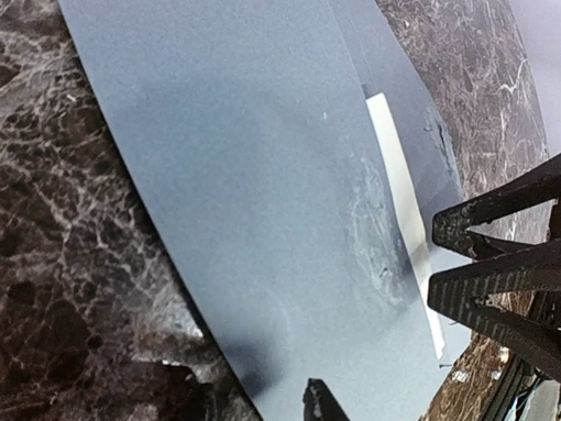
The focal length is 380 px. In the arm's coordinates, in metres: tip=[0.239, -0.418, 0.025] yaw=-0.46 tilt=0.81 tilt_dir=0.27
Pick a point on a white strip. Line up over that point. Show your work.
White strip: pixel (406, 203)
Going straight down, the gripper lands at: (241, 386)
Error right in the picture ≈ 0.086 m
Error up in the picture ≈ 0.055 m
Picture right, in the arm's axes = (cos(yaw), sin(yaw)) = (cos(-0.46), sin(-0.46)) = (0.896, -0.444)
Picture up, in the arm's axes = (-sin(yaw), cos(yaw)) = (0.444, 0.896)
Move = error right × picture right + error up × picture up = 0.086 × (0.896, -0.444) + 0.055 × (0.444, 0.896) = (0.101, 0.011) m
New position = tip + move = (0.239, -0.418) + (0.101, 0.011) = (0.340, -0.407) m
Distance to move = √(0.101² + 0.011²) = 0.102 m
Lined up to begin with (within 0.02 m)? 0.102 ≥ 0.02, so no
